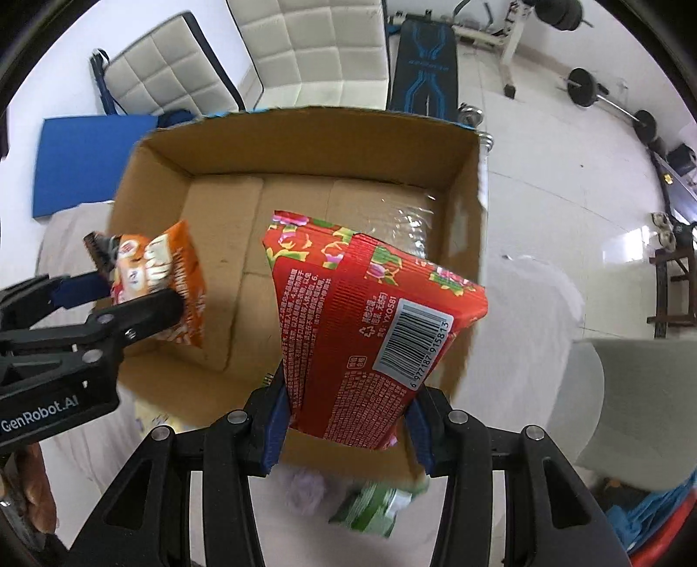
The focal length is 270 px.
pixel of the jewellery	jewellery not visible
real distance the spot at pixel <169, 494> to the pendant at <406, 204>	not found
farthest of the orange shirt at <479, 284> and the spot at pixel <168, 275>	not in view
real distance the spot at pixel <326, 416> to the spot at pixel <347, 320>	5 cm
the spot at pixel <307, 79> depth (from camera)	60 cm
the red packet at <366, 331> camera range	7 cm
